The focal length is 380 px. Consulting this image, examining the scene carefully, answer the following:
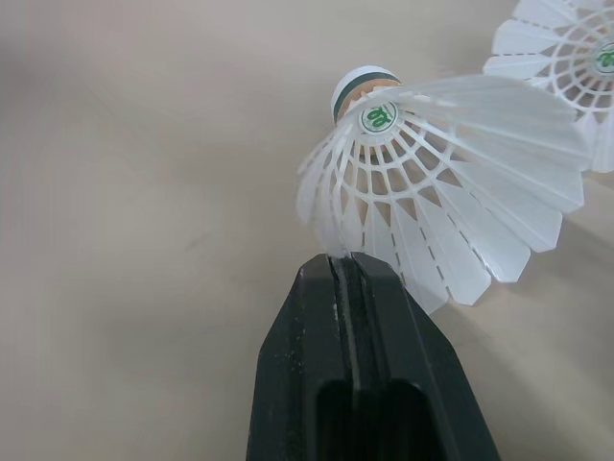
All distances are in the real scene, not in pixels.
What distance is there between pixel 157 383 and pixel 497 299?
8.7cm

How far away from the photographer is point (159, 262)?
0.10m

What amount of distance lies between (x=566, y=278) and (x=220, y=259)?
95mm

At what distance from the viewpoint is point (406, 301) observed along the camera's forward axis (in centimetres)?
7.1

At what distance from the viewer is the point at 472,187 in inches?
4.46

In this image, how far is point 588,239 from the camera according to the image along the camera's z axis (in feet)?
0.35

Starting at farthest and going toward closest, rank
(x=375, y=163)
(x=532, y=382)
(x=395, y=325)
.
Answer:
(x=375, y=163) → (x=532, y=382) → (x=395, y=325)

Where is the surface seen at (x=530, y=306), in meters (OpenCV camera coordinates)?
(0.059, 0.019, 0.099)

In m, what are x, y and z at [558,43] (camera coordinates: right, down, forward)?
(0.090, -0.068, 0.132)

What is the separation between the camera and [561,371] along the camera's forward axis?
0.09 metres

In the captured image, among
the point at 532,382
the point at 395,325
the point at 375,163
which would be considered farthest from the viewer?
the point at 375,163

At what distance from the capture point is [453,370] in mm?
62

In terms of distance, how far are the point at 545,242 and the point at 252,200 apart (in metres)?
0.08

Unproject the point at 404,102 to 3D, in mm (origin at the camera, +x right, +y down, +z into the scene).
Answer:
(31, -43, 121)

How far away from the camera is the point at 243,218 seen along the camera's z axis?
10.5 cm

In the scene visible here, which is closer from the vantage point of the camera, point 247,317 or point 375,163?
point 247,317

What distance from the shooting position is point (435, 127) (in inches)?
4.77

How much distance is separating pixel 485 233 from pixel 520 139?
3.0 cm

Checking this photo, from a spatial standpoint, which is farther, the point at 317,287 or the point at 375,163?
the point at 375,163

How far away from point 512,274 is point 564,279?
1.5cm

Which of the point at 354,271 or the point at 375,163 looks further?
the point at 375,163

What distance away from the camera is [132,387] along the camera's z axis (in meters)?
0.08

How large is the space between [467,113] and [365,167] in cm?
3.5
